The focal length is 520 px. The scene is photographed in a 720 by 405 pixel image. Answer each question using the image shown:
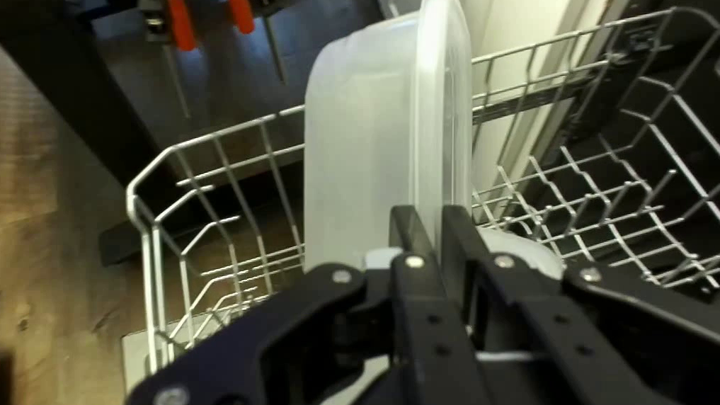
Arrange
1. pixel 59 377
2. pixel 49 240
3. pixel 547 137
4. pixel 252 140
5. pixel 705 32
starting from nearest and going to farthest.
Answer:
pixel 705 32 < pixel 547 137 < pixel 59 377 < pixel 49 240 < pixel 252 140

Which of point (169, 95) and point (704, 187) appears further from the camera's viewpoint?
point (169, 95)

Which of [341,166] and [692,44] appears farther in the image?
[692,44]

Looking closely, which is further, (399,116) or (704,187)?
(704,187)

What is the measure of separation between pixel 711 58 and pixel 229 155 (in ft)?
3.773

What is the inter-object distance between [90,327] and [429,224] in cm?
111.8

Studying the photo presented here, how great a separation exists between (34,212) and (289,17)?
3.079ft

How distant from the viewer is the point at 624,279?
0.131m

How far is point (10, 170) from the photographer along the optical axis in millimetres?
1293

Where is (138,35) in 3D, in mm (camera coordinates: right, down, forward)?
(-710, -534, 1627)

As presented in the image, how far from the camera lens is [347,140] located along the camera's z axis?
18.9cm

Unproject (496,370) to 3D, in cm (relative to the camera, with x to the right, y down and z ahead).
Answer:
(2.5, 3.1, 9.6)

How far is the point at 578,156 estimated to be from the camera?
0.655 m

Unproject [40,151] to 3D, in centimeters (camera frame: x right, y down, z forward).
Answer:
(-83.7, -13.5, 132.6)

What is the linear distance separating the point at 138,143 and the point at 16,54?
0.237m

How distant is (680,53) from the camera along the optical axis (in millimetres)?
502

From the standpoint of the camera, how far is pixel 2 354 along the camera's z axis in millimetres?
1048

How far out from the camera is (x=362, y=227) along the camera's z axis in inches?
7.45

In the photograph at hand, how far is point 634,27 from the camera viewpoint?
19.40 inches

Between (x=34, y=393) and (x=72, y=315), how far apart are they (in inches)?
6.38

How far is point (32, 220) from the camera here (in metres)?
1.217

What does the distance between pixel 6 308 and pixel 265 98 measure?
821 millimetres

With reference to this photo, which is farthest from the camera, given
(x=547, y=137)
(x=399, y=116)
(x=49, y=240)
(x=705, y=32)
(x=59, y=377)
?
(x=49, y=240)
